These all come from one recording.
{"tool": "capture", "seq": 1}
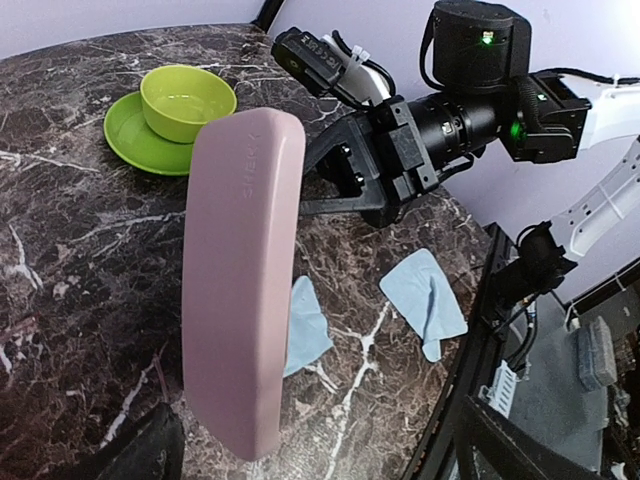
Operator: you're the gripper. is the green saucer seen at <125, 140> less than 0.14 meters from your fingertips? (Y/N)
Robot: N
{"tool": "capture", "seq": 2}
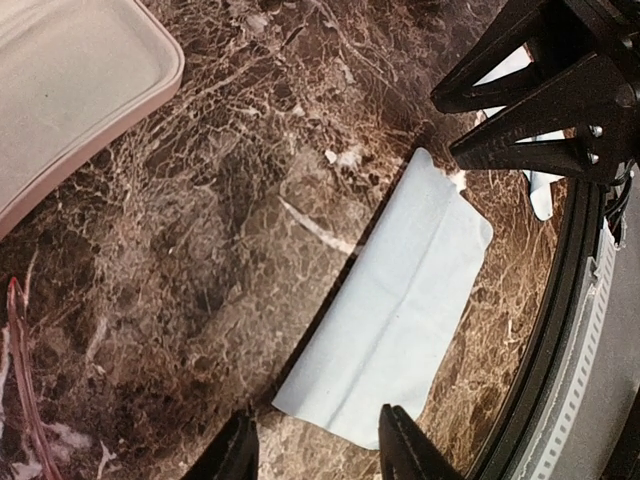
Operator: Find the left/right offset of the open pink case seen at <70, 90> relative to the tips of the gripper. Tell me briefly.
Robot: Something like 0.096 meters left.
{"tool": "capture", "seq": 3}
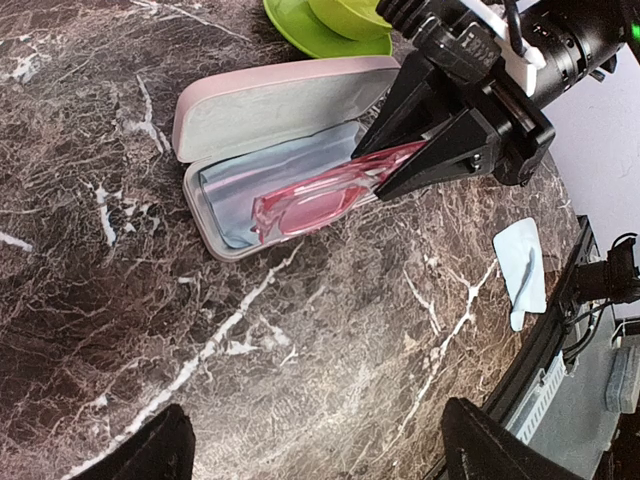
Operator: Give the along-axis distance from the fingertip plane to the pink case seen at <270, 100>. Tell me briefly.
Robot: About 0.141 meters along the axis.
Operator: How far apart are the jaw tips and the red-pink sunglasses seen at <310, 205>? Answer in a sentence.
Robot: That's about 0.124 meters.
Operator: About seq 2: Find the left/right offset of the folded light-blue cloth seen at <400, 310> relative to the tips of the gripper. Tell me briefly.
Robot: Around 0.037 meters right.
